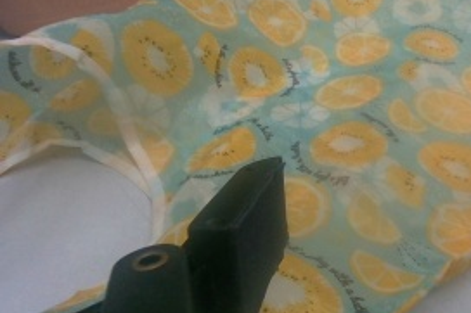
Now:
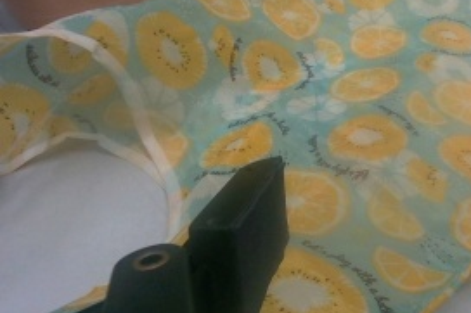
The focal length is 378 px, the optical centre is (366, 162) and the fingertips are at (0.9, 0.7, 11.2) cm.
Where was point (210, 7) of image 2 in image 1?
[196, 15]
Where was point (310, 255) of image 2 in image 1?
[289, 255]
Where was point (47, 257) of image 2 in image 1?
[29, 264]
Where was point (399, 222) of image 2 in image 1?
[376, 226]
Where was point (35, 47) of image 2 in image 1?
[17, 54]
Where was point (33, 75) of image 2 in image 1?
[15, 81]
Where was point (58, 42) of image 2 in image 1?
[41, 49]
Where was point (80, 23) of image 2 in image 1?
[65, 31]
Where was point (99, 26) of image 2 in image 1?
[84, 35]
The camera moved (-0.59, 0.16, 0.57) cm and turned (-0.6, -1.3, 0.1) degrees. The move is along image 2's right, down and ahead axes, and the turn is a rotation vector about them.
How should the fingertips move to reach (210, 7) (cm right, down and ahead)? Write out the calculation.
In image 1: (196, 15)
Lens distortion: small
With the camera's turn undone = (196, 15) rotated by (0.6, 1.3, -0.1) degrees = (205, 12)
Disparity in x = 205 - 210 = -5 px, too small to triangulate
Depth by eye ~ 27.1 cm
Right of the camera = (x - centre x) * depth / focal length = (210 - 366) * 27.1 / 378 = -11.2 cm
Down from the camera = (y - centre y) * depth / focal length = (7 - 162) * 27.1 / 378 = -11.1 cm
Offset = (right, down, depth) - fingertips = (-11.2, -11.1, 27.1) - (0.9, 0.7, 11.2) = (-12.1, -11.8, 15.9) cm
Would closing now pinch that exact spot? no
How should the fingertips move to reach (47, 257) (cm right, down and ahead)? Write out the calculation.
In image 1: (29, 264)
Lens distortion: small
With the camera's turn undone = (29, 264) rotated by (0.6, 1.3, -0.1) degrees = (45, 258)
Disparity in x = 45 - 47 = -2 px, too small to triangulate
Depth by eye ~ 18.5 cm
Right of the camera ~ -15.8 cm
Down from the camera ~ 4.7 cm
Offset = (right, down, depth) - fingertips = (-15.8, 4.7, 18.5) - (0.9, 0.7, 11.2) = (-16.7, 4.0, 7.3) cm
Would closing now pinch that exact spot? no
